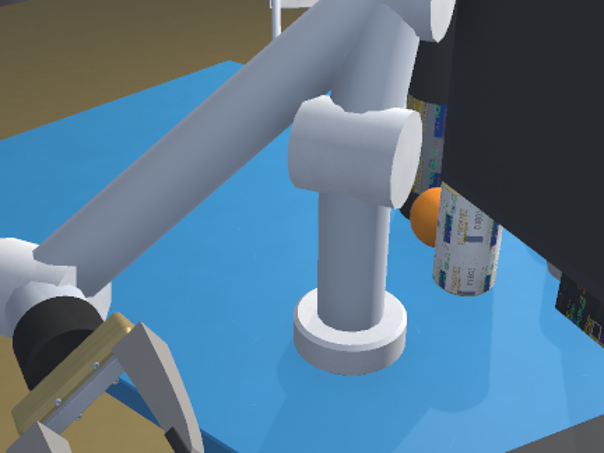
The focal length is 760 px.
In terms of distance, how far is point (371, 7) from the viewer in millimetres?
597

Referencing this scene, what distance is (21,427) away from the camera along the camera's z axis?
51.8 cm

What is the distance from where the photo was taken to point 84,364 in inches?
20.70

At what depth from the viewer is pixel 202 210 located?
95.0 centimetres

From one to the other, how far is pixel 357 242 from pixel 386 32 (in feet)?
0.563

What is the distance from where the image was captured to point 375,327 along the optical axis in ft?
2.261

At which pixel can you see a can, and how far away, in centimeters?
(464,246), 75.6 centimeters

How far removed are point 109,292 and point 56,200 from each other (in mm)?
348

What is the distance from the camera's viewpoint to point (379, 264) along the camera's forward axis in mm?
660

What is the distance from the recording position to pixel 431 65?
82.1 cm

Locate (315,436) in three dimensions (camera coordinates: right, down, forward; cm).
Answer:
(1.1, 17.1, 62.2)

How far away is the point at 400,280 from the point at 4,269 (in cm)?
39.6

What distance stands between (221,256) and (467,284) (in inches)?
10.76

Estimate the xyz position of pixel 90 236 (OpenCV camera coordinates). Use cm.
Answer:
(-16.9, 0.8, 61.6)

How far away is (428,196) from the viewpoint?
84.8 cm
